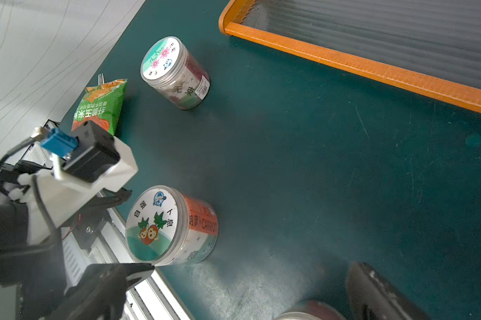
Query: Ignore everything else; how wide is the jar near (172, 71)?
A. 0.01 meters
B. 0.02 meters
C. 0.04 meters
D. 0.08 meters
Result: D
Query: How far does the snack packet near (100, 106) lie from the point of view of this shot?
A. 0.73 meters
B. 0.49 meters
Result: B
